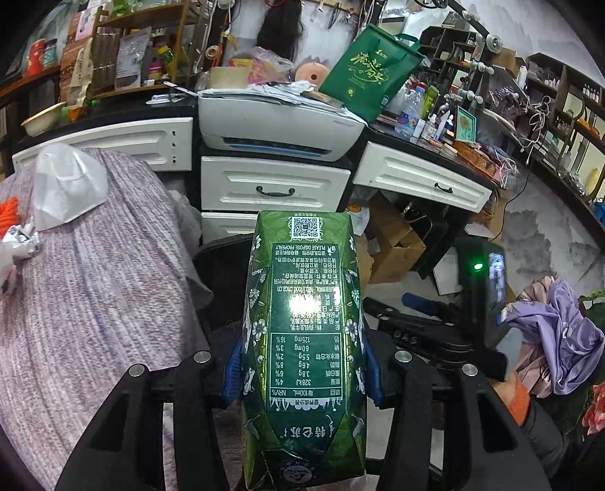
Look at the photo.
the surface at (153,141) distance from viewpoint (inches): 18.1
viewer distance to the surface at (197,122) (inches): 18.8
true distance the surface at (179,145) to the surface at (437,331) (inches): 24.6
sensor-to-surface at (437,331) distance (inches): 5.9
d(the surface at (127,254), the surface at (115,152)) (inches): 10.9
